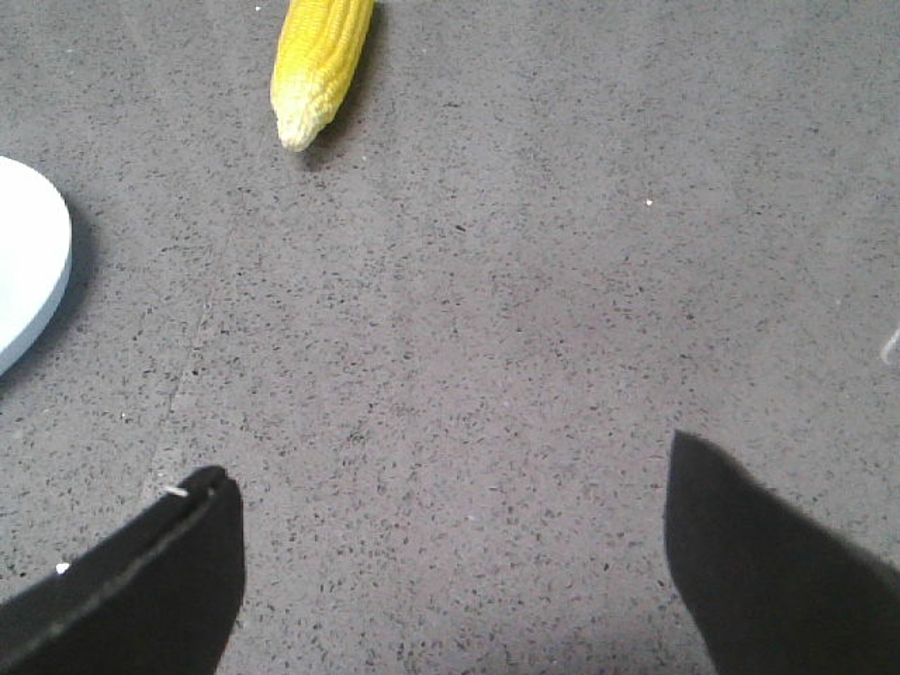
### To aim at the corn, where should the TCP go, across and up or down? Round it. Answer in a sentence.
Centering the claw on the corn means moving it 8 centimeters left and 9 centimeters up.

### how far away is the corn from the camera in this shot
Round it. Answer in a sentence.
The distance between the lens and the corn is 42 centimeters.

